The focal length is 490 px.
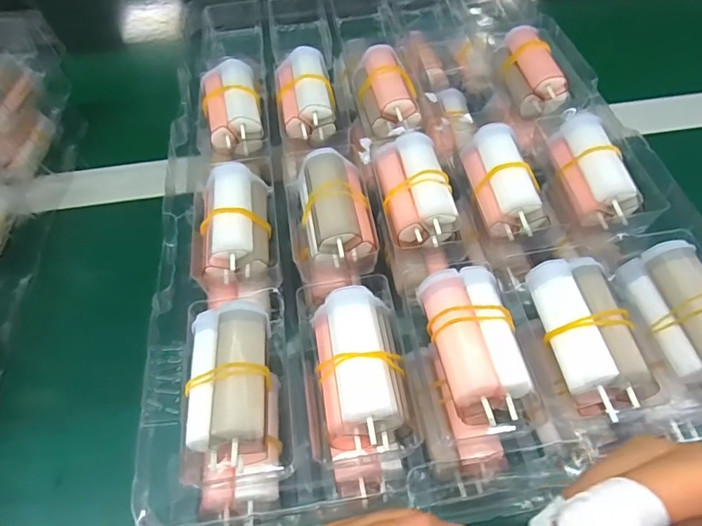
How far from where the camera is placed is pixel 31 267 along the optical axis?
319 mm

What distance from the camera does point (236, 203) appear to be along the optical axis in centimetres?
26.3

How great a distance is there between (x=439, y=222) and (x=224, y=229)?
0.370ft

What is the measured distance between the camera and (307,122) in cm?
30.8

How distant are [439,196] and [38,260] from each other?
0.873 ft

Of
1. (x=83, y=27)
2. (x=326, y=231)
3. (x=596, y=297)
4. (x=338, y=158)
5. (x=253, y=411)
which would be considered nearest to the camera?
(x=253, y=411)

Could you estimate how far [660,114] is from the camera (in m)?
1.513

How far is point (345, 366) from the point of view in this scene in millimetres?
201

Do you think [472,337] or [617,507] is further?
[472,337]

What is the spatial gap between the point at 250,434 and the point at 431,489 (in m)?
0.088

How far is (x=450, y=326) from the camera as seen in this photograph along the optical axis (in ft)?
0.692

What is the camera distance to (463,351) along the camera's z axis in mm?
204

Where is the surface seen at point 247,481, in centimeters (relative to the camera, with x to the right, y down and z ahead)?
(-4.6, 9.6, 21.4)

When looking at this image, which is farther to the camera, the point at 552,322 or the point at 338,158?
the point at 338,158

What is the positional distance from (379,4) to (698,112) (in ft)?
4.692

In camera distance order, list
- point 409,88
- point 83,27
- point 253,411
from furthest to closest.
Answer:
point 83,27, point 409,88, point 253,411

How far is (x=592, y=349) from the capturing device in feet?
0.677

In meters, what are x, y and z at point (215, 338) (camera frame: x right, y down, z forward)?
(-0.060, 0.034, 0.216)

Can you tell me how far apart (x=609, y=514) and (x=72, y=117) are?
0.448m

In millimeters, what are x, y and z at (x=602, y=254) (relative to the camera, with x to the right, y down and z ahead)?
(147, -5, 283)

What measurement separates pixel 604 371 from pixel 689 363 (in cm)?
4.3

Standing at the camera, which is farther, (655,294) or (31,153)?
(31,153)

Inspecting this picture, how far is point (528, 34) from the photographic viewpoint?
1.105 ft
